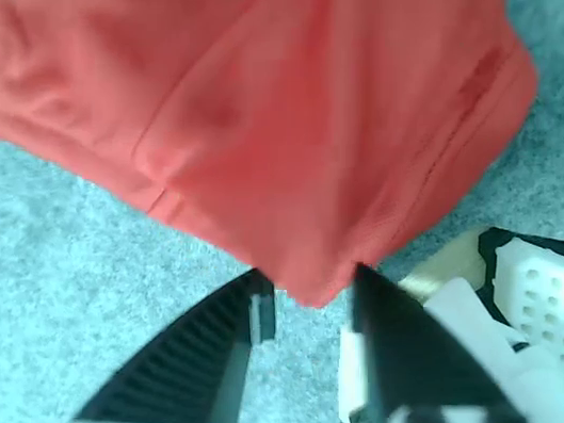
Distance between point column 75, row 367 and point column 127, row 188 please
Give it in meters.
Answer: Estimated: 0.09 m.
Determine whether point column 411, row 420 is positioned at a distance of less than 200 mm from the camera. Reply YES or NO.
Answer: YES
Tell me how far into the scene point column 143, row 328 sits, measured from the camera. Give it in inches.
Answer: I'd say 8 in.
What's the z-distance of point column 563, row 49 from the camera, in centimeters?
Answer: The camera is 15 cm from point column 563, row 49.
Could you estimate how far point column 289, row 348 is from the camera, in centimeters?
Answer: 21 cm, roughly.
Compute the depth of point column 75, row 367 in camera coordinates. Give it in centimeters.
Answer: That's 21 cm.
